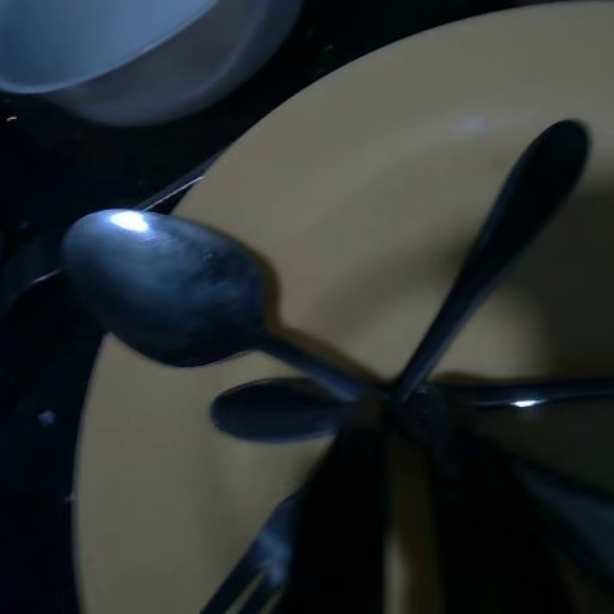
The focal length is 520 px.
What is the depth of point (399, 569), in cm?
9.7
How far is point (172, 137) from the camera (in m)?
0.195
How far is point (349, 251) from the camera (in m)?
0.144
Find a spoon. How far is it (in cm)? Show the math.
Pixel: (165, 282)
Edges: (204, 364), (231, 239)
Span in pixels = sqrt((231 - 204)**2 + (364 - 239)**2) = 128 px
Actual span ~ 3.2 cm
Depth = focal length * actual span / span in pixels = 520 * 3.2 / 128 = 13.0 cm
